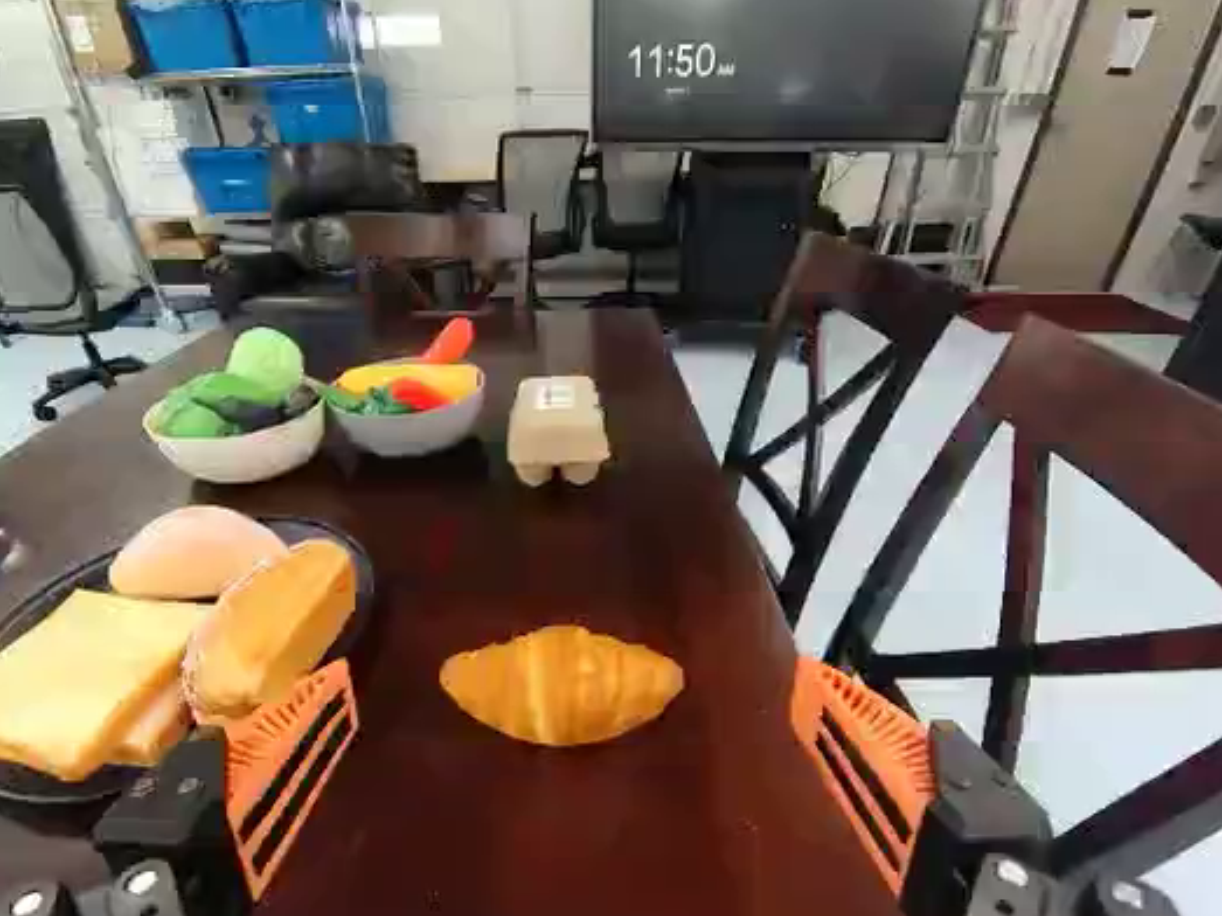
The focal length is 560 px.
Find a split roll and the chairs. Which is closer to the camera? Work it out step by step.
Split roll: pixel (272, 629), depth ≈ 32.7 cm
Chairs: pixel (1155, 452), depth ≈ 37.5 cm
Compare the depths: 32.7 < 37.5
Closer: split roll
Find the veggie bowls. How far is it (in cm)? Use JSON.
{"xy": [241, 452], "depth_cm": 52.0}
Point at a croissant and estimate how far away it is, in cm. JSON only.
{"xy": [561, 688], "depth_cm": 31.1}
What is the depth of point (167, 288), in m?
3.53
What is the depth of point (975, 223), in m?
3.68
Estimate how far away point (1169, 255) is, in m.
3.71
